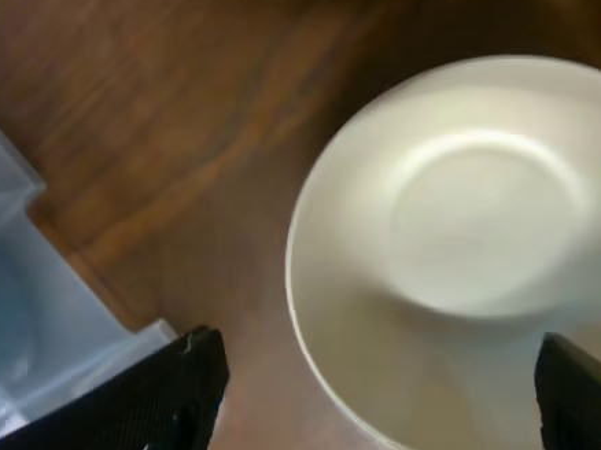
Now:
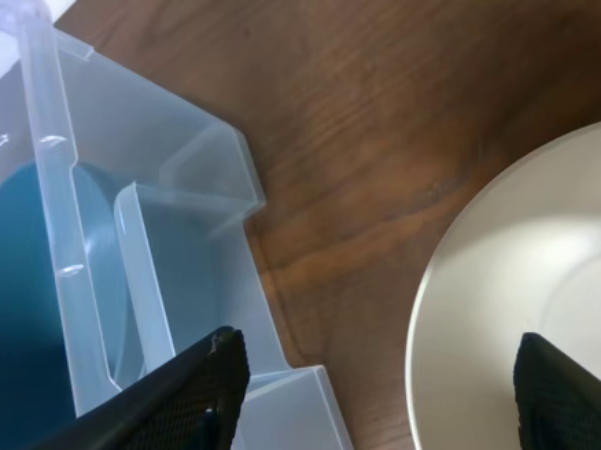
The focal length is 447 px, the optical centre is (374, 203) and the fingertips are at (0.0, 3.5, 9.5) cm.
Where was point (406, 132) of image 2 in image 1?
[177, 82]
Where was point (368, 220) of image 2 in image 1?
[163, 179]
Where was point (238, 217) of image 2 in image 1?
[16, 207]
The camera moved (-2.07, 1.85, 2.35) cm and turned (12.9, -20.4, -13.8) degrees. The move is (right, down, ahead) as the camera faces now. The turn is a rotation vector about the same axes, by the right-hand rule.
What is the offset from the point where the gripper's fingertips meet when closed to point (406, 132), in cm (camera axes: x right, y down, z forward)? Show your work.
Match in image 1: (177, 82)
Lens distortion: small
Without the rotation = (177, 82) rotated by (-12.9, 20.4, 13.8) degrees = (369, 170)
Parallax in y = 170 - 132 = 38 px
Pixels from centre = 170 - 203 = -33 px
Depth = (focal length * move down - pixels from centre * move ahead) / parallax = (447 * 1.85 - (-33) * 2.35) / 38 = (826.95 - (-77.55)) / 38 = 904.5 / 38 = 23.8 cm
Right of the camera = (x - centre x) * depth / focal length = (406 - 374) * 23.8 / 447 = 1.7 cm
Down from the camera = (y - centre y) * depth / focal length = (132 - 203) * 23.8 / 447 = -3.8 cm
Offset = (right, down, depth) - fingertips = (1.7, -3.8, 23.8) - (0.0, 3.5, 9.5) = (1.7, -7.3, 14.3) cm
Between the fingers? no
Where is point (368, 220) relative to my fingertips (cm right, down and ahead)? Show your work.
Match in image 1: (163, 179)
Lens distortion: small
Without the rotation = (163, 179) rotated by (-12.9, 20.4, 13.8) degrees = (334, 251)
Parallax in x = 334 - 368 = -34 px
Pixels from centre = 334 - 374 = -40 px
Depth = (focal length * move right - pixels from centre * move ahead) / parallax = (447 * (-2.07) - (-40) * 2.35) / (-34) = (-925.29 - (-94)) / (-34) = -831.29 / (-34) = 24.4 cm
Right of the camera = (x - centre x) * depth / focal length = (368 - 374) * 24.4 / 447 = -0.3 cm
Down from the camera = (y - centre y) * depth / focal length = (220 - 203) * 24.4 / 447 = 0.9 cm
Offset = (right, down, depth) - fingertips = (-0.3, 0.9, 24.4) - (0.0, 3.5, 9.5) = (-0.3, -2.6, 14.9) cm
Between the fingers? no
